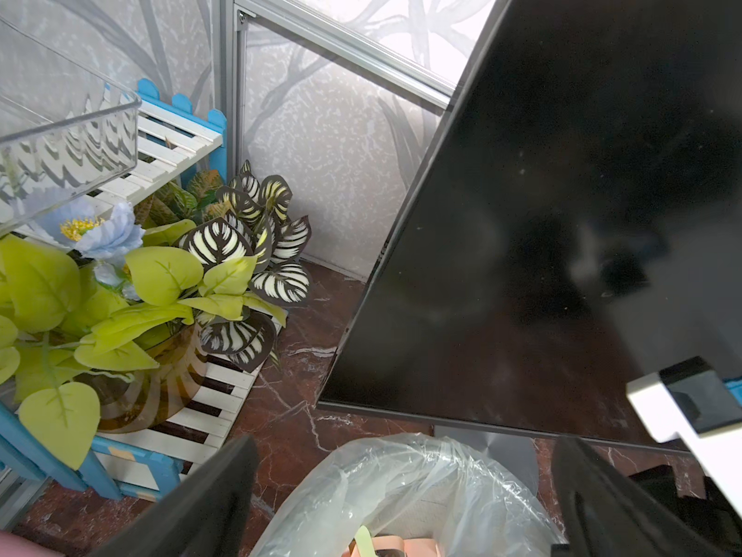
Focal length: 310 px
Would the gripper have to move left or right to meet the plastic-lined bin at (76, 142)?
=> left
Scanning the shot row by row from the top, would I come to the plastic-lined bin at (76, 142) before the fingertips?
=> yes
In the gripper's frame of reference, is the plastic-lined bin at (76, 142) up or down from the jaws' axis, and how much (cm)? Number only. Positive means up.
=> 7.2
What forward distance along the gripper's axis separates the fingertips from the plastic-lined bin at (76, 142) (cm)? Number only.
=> 13.3
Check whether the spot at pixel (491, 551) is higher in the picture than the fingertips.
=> no
